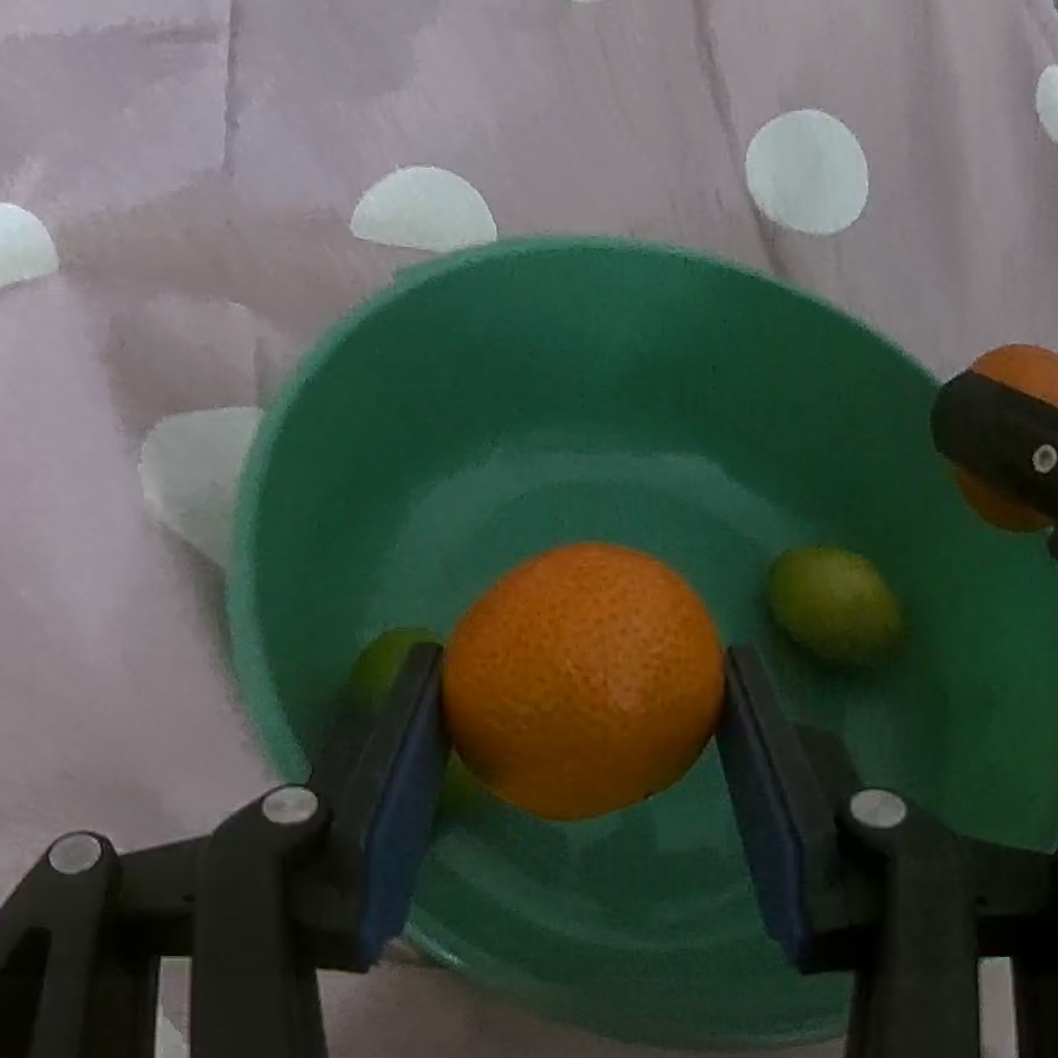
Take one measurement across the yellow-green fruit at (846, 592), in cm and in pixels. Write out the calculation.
Physical size ≈ 3.3 cm
Edge pixels: (796, 643), (874, 565)
Size in pixels = √((874 − 796)² + (643 − 565)²) = 110 px
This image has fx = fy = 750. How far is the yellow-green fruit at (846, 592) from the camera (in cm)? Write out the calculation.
Distance = focal length × physical size ÷ size in pixels = 750 × 3.3 ÷ 110 = 22.5 cm
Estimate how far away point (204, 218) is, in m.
0.280
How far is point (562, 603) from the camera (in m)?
0.102
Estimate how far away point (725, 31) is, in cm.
33.8
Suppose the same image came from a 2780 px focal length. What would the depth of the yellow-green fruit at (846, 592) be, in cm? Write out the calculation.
Distance = focal length × physical size ÷ size in pixels = 2780 × 3.3 ÷ 110 = 83.4 cm
